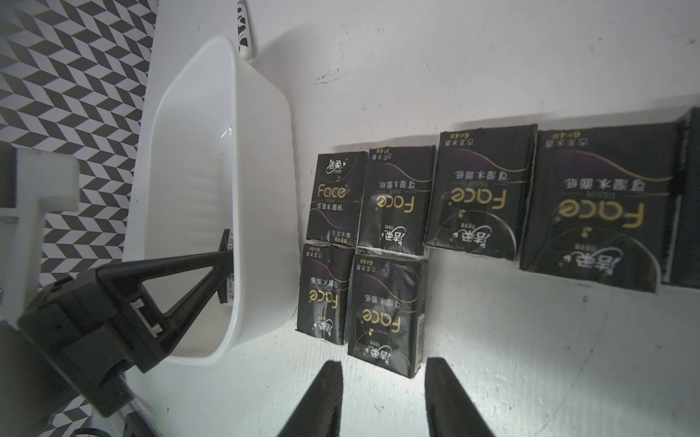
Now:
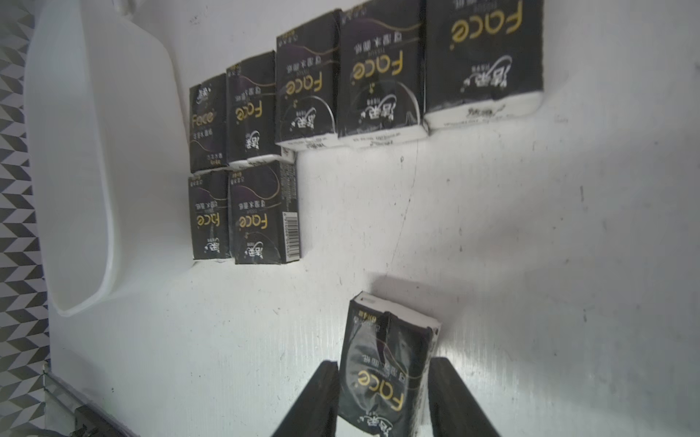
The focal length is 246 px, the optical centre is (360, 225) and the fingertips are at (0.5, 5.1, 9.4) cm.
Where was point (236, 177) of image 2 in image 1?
[365, 264]
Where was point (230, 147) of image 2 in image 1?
[362, 230]
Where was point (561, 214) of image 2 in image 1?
out of view
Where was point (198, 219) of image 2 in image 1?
[311, 293]
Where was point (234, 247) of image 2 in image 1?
[349, 335]
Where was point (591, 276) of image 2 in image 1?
out of view
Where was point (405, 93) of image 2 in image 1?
[644, 253]
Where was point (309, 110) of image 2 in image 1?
[481, 226]
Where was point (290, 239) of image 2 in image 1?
[420, 348]
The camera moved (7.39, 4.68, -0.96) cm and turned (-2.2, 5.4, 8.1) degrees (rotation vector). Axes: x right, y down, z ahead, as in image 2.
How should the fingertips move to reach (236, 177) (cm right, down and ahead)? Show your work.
In image 1: (365, 264)
Lens distortion: small
Corrected for the turn = (365, 264) rotated by (2.2, -5.4, -8.1) degrees = (347, 255)
Parallax in x = 347 - 236 = 111 px
Pixels from centre = 347 - 360 = -13 px
Depth = (focal length × move right - pixels from centre × move ahead) / parallax = (246 × 7.39 - (-13) × (-0.96)) / 111 = (1817.94 - 12.48) / 111 = 1805.46 / 111 = 16.3 cm
Right of the camera ≈ -8.3 cm
Down from the camera ≈ -3.0 cm
Offset = (right, down, depth) - fingertips = (-8.3, -3.0, 16.3) - (0.5, 5.1, 9.4) = (-8.8, -8.1, 6.9) cm
Between the fingers? no
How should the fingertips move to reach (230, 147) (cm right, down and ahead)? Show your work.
In image 1: (362, 230)
Lens distortion: small
Corrected for the turn = (362, 230) rotated by (2.2, -5.4, -8.1) degrees = (339, 222)
Parallax in x = 339 - 230 = 109 px
Pixels from centre = 339 - 360 = -21 px
Depth = (focal length × move right - pixels from centre × move ahead) / parallax = (246 × 7.39 - (-21) × (-0.96)) / 109 = (1817.94 - 20.16) / 109 = 1797.78 / 109 = 16.5 cm
Right of the camera ≈ -8.8 cm
Down from the camera ≈ -4.9 cm
Offset = (right, down, depth) - fingertips = (-8.8, -4.9, 16.5) - (0.5, 5.1, 9.4) = (-9.3, -10.0, 7.1) cm
Between the fingers? no
